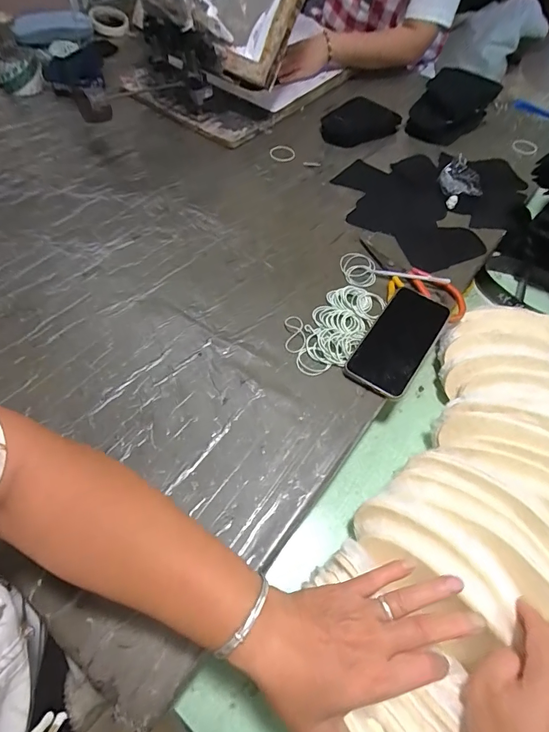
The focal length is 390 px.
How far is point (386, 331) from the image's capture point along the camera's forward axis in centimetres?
49.7

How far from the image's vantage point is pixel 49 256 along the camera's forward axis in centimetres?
58.0

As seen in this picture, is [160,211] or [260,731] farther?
[160,211]

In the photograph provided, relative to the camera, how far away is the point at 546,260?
0.602 meters

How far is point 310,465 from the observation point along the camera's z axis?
0.410m

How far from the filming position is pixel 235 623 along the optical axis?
26.0 cm

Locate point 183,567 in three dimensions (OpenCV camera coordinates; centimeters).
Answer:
(-6.1, 13.6, 26.7)

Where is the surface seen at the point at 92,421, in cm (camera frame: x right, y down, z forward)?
(-20.0, 6.1, 43.2)

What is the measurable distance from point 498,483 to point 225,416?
28.7cm

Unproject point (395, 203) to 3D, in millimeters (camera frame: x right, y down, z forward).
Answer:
(208, -280, 678)

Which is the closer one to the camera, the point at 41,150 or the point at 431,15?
the point at 41,150

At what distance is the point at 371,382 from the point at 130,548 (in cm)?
30.5

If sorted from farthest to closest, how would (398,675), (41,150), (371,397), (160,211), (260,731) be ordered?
1. (41,150)
2. (160,211)
3. (371,397)
4. (260,731)
5. (398,675)

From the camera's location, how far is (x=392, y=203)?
679 millimetres

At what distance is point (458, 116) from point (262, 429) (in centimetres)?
78.3

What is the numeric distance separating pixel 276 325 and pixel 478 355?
10.14 inches

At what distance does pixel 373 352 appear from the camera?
0.483 metres

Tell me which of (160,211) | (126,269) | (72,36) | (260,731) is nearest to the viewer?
(260,731)

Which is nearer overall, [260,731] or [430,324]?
[260,731]

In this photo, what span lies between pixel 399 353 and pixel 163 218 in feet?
1.405

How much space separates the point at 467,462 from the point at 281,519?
19.8 centimetres

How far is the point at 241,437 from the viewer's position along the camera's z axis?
0.433 metres

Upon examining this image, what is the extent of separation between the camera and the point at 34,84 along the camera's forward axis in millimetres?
823
